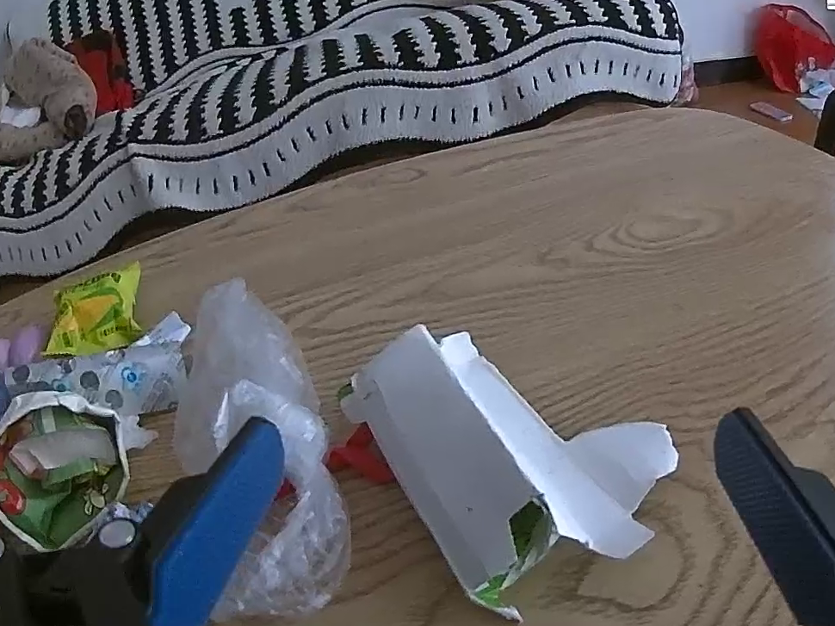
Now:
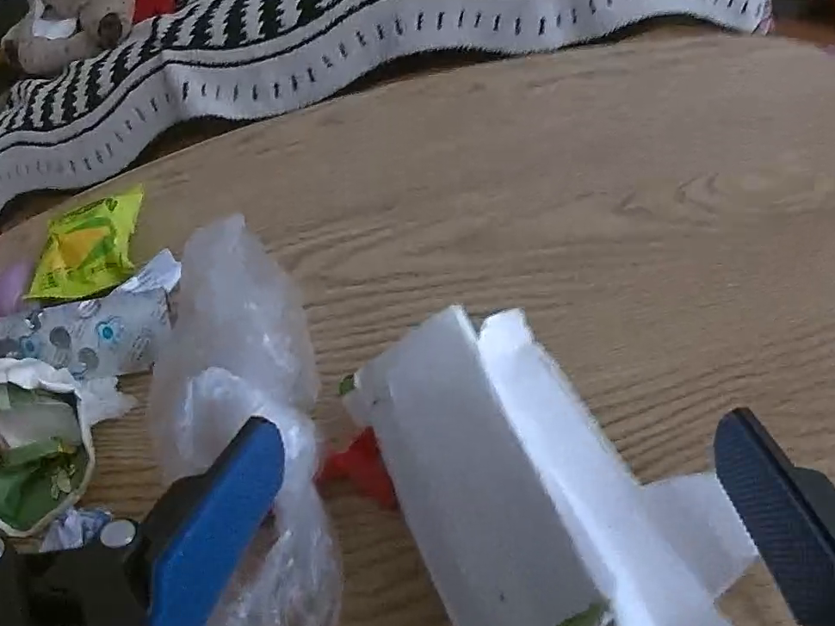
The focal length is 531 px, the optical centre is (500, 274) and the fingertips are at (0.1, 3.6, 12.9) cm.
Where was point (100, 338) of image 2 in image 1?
[124, 382]
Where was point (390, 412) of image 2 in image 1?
[379, 400]
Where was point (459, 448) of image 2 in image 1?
[434, 421]
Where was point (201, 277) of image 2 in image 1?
[216, 325]
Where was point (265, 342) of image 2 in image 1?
[282, 361]
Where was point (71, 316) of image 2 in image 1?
[99, 362]
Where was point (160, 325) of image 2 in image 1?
[177, 370]
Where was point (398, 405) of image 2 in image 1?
[385, 395]
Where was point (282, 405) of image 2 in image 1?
[298, 405]
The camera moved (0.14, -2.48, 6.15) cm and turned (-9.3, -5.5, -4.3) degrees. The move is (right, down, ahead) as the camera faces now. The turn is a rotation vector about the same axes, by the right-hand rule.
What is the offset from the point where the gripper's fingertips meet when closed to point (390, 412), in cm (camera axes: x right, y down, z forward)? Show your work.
Match in image 1: (379, 400)
Lens distortion: small
Without the rotation = (379, 400) rotated by (9.3, 5.5, 4.3) degrees = (428, 303)
Disparity in y = 303 - 412 = -109 px
Pixels from centre = 303 - 274 = 29 px
Depth = (focal length · move down - pixels from centre · move ahead) / disparity = (531 · (-2.48) - 29 · 6.15) / (-109) = (-1316.88 - 178.35) / (-109) = -1495.23 / (-109) = 13.7 cm
Right of the camera ≈ -3.0 cm
Down from the camera ≈ 3.7 cm
From the fingertips = (right, down, depth) - fingertips = (-3.0, 3.7, 13.7) - (0.1, 3.6, 12.9) = (-3.1, 0.1, 0.8) cm
Between the fingers? maybe
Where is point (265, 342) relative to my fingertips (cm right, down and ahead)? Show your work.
Match in image 1: (282, 361)
Lens distortion: noticeable, but triangulation still works here
Without the rotation = (282, 361) rotated by (9.3, 5.5, 4.3) degrees = (339, 259)
Disparity in y = 259 - 342 = -83 px
Pixels from centre = 259 - 274 = -15 px
Depth = (focal length · move down - pixels from centre · move ahead) / disparity = (531 · (-2.48) - (-15) · 6.15) / (-83) = (-1316.88 - (-92.25)) / (-83) = -1224.63 / (-83) = 14.8 cm
Right of the camera ≈ -7.1 cm
Down from the camera ≈ 2.1 cm
From the fingertips = (right, down, depth) - fingertips = (-7.1, 2.1, 14.8) - (0.1, 3.6, 12.9) = (-7.2, -1.5, 1.9) cm
Between the fingers? no
